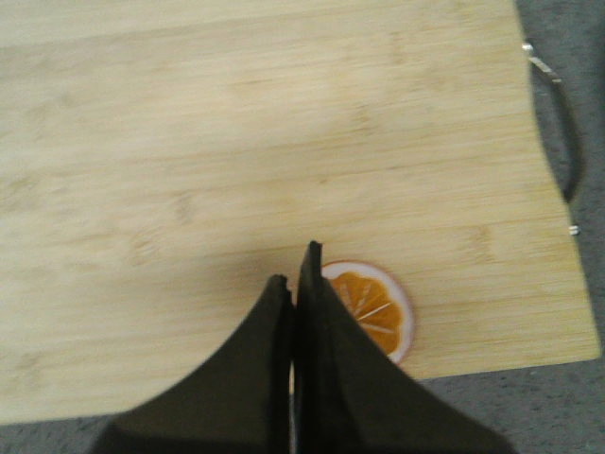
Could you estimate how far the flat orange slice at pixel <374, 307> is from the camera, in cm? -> 23.4
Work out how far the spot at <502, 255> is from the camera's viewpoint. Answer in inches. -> 9.5
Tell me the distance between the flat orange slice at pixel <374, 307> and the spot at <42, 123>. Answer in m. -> 0.204
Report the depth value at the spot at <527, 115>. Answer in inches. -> 9.9
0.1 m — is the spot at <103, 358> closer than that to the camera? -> nope
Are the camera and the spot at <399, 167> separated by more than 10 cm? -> yep
